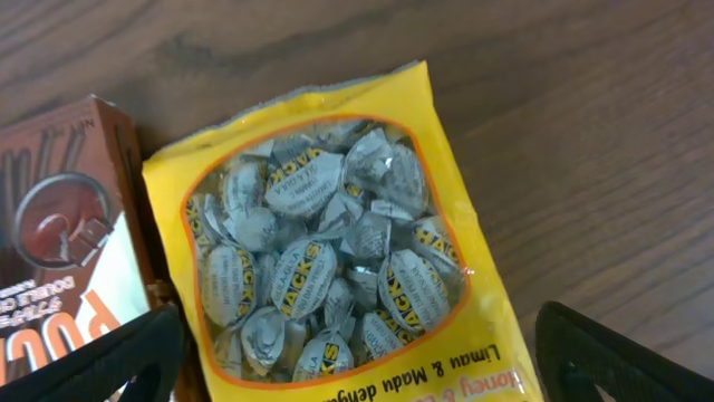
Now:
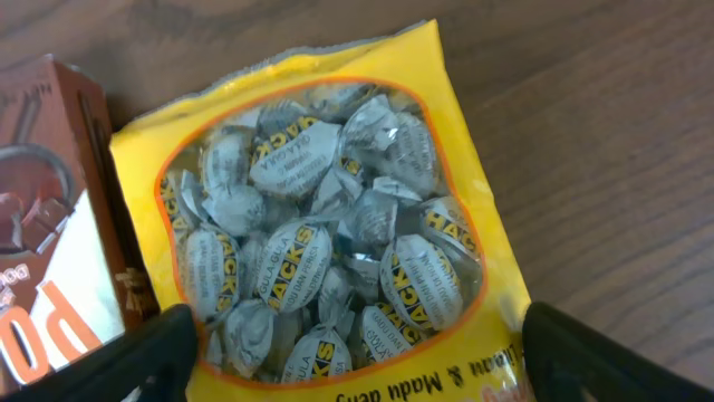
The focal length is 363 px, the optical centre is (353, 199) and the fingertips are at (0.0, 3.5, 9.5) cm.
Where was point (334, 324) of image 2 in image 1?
[338, 328]
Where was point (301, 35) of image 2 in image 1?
[308, 72]
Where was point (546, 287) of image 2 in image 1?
[526, 295]
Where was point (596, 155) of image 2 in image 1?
[567, 180]
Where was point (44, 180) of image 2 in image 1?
[87, 203]
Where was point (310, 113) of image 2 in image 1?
[317, 144]
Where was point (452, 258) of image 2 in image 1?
[440, 269]
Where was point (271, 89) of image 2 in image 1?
[283, 124]
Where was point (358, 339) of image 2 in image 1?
[359, 342]
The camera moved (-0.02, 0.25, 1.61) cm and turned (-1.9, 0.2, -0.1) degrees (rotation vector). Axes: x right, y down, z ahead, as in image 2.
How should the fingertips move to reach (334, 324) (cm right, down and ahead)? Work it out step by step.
In image 1: (338, 328)
Lens distortion: small
Without the rotation = (338, 328) rotated by (1.9, -0.2, 0.1) degrees = (337, 315)
Disparity in y = 315 - 324 = -9 px, too small to triangulate
Estimated depth: about 9.3 cm
Right of the camera = (x - centre x) * depth / focal length = (334 - 353) * 9.3 / 363 = -0.5 cm
Down from the camera = (y - centre y) * depth / focal length = (324 - 199) * 9.3 / 363 = 3.2 cm
From the fingertips = (right, down, depth) - fingertips = (-0.5, 3.2, 9.3) - (0.0, 3.5, 9.5) = (-0.5, -0.3, -0.2) cm
Is that point where the fingertips would close? yes
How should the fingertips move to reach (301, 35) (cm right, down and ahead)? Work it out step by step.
In image 1: (308, 72)
Lens distortion: small
Without the rotation = (308, 72) rotated by (1.9, -0.2, 0.1) degrees = (306, 58)
Disparity in y = 58 - 35 = 23 px
Pixels from centre = 58 - 199 = -141 px
Depth = (focal length * move down - pixels from centre * move ahead) / disparity = (363 * 0.25 - (-141) * 1.61) / 23 = (90.75 - (-227.01)) / 23 = 317.76 / 23 = 13.8 cm
Right of the camera = (x - centre x) * depth / focal length = (301 - 353) * 13.8 / 363 = -2.0 cm
Down from the camera = (y - centre y) * depth / focal length = (35 - 199) * 13.8 / 363 = -6.2 cm
From the fingertips = (right, down, depth) - fingertips = (-2.0, -6.2, 13.8) - (0.0, 3.5, 9.5) = (-2.0, -9.7, 4.3) cm
Is that point where the fingertips would close? no
